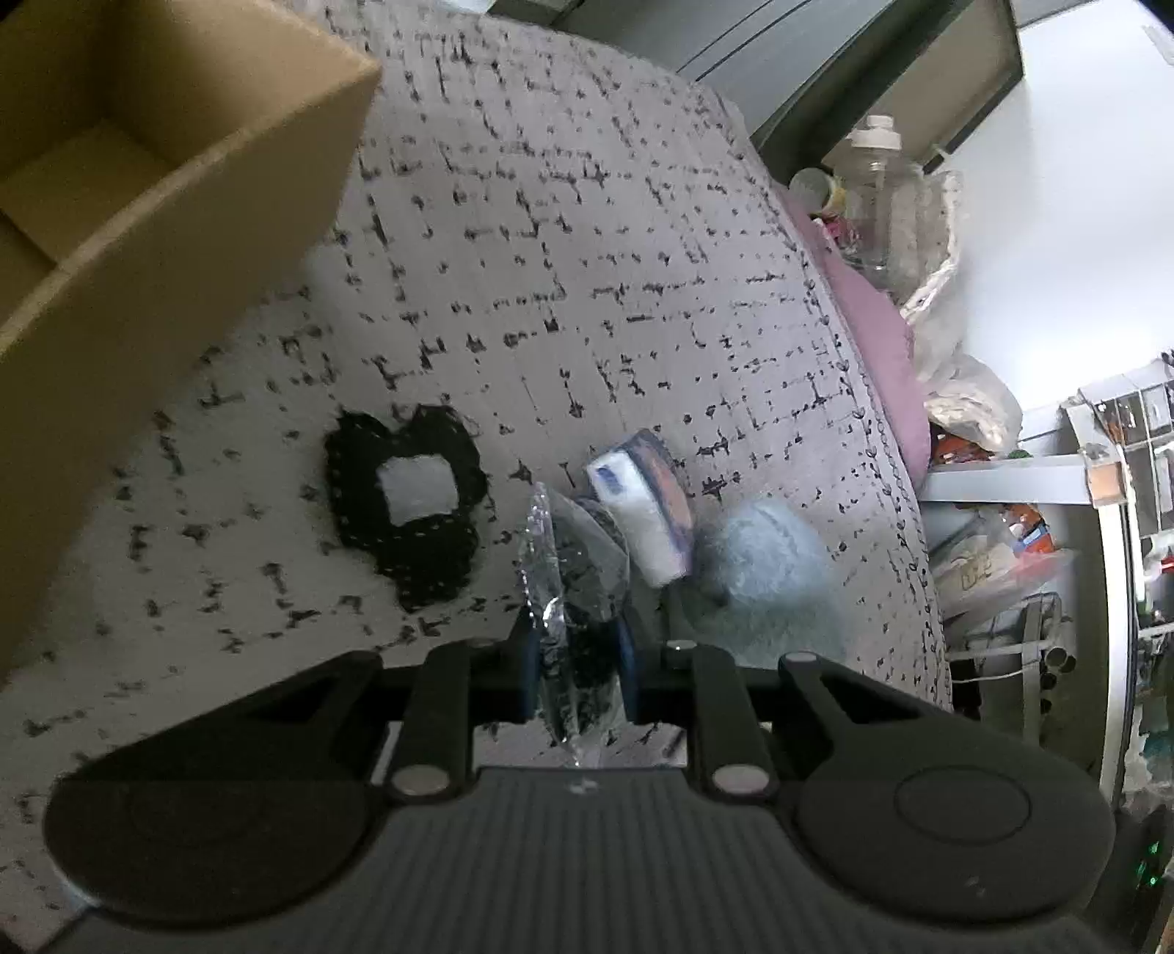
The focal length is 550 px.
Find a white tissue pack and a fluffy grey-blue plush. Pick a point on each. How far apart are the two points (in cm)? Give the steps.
White tissue pack: at (646, 507), depth ≈ 18.8 cm
Fluffy grey-blue plush: at (764, 580), depth ≈ 20.1 cm
Offset across the image ≈ 5.6 cm
Depth offset = 20.1 − 18.8 = 1.3 cm
Straight-line distance = √(offset across the image² + depth offset²) = √(5.6² + 1.3²) = 5.7 cm
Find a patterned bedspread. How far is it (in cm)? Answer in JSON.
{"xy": [588, 257], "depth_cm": 27.7}
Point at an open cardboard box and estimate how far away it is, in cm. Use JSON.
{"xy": [184, 191], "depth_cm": 7.7}
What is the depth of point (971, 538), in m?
0.70
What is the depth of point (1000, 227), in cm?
62.8
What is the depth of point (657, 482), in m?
0.20
